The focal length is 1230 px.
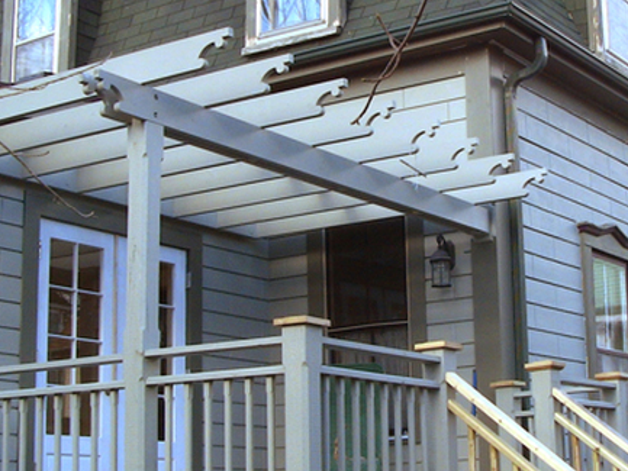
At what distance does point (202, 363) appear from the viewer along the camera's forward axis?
9.52 meters

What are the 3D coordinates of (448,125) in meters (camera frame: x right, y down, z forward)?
(0.98, -0.80, 8.87)

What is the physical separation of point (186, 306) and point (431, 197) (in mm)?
2198

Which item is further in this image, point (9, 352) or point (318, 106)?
point (9, 352)

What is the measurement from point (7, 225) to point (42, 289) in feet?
1.65

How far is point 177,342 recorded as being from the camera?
9.24 m

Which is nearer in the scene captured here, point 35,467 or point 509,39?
point 35,467

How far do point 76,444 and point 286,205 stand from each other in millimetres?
3060

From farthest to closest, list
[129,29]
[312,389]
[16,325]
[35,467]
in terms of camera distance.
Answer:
[129,29] → [16,325] → [35,467] → [312,389]

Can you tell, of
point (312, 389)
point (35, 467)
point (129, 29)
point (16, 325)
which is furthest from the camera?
point (129, 29)

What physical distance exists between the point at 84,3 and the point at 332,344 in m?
6.57

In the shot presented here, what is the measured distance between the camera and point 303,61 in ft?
31.8

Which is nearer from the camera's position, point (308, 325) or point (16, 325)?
point (308, 325)

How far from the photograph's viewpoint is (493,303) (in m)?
8.66

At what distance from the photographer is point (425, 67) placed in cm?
932

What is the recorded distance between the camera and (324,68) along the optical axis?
31.7 feet

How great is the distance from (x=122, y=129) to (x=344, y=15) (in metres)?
2.74

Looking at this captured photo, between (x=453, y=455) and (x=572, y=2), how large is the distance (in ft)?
16.4

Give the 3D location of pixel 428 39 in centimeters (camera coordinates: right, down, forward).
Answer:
(84, -144, 900)

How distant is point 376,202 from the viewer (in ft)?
27.0

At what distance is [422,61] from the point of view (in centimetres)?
931

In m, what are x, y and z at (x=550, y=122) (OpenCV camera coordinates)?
(1.89, -0.90, 9.73)

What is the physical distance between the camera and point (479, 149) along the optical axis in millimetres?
8900
